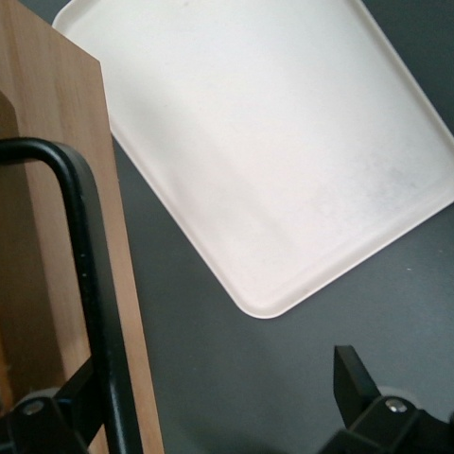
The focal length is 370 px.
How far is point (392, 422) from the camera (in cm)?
8.8
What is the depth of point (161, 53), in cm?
37.0
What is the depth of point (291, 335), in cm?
39.8
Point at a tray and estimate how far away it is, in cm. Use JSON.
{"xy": [273, 120], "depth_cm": 36.9}
